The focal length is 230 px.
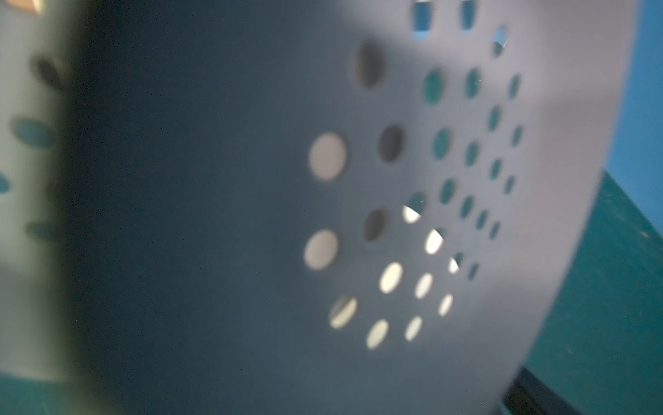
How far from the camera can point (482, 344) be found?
0.246 feet

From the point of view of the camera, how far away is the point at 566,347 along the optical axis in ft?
0.476

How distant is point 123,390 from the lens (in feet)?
0.197

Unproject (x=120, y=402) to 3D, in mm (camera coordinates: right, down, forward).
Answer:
(-54, 49, 59)

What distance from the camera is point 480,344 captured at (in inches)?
3.00

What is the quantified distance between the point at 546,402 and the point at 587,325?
0.492 ft

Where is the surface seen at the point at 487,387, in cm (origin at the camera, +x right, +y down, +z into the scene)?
(5.3, 6.1, 7.9)

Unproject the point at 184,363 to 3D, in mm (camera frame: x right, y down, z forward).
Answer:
(-44, 47, 69)

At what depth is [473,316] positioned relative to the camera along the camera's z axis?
9.7 centimetres

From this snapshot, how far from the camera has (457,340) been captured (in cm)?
9.0

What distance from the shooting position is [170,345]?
64 mm

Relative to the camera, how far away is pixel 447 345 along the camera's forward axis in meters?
0.089

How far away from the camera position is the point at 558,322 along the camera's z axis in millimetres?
153
